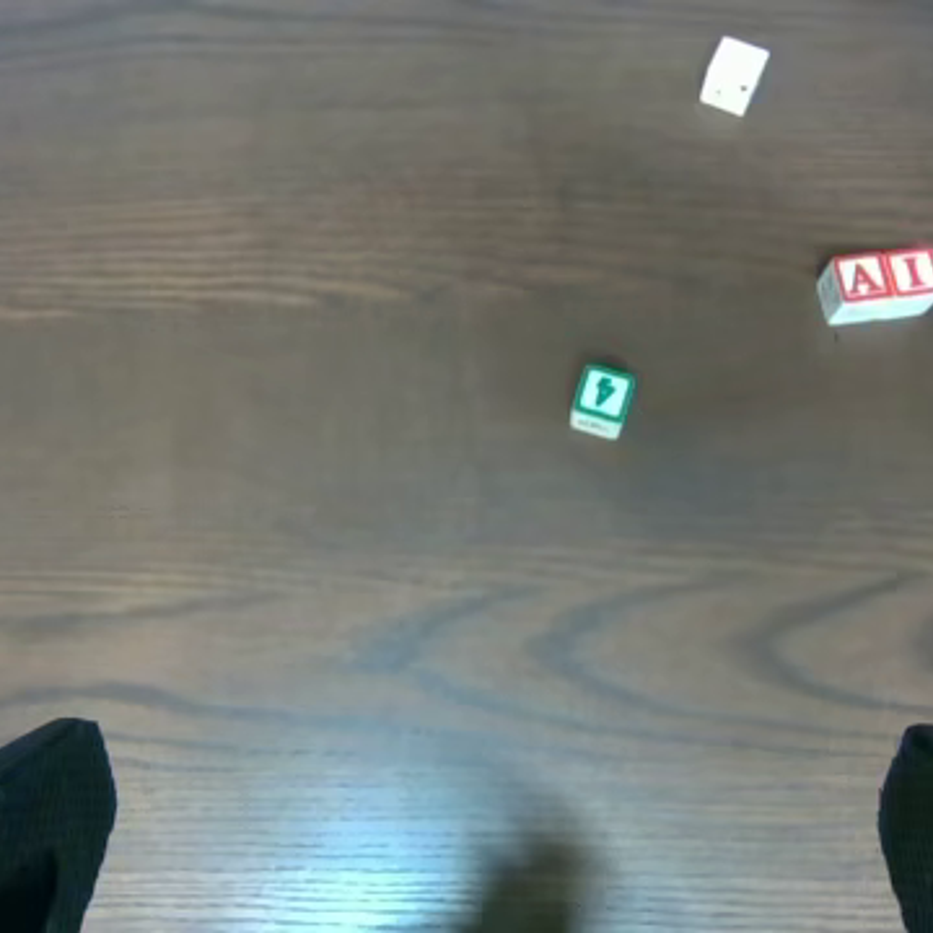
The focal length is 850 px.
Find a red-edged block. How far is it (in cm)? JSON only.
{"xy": [877, 286], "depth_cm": 48.0}
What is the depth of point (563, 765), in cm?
45.1
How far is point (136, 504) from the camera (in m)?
0.502
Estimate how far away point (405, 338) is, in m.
0.520
